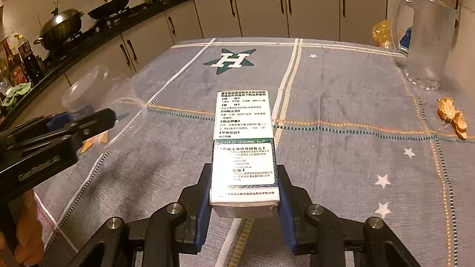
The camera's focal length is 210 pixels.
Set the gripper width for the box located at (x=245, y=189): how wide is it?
3.3 centimetres
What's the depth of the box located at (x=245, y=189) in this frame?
9.5 centimetres
